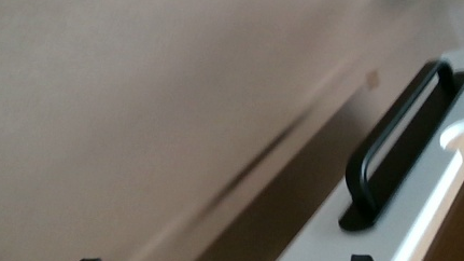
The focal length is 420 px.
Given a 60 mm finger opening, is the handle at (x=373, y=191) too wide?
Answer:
Nope.
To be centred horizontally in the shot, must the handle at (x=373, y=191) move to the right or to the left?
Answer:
Left.
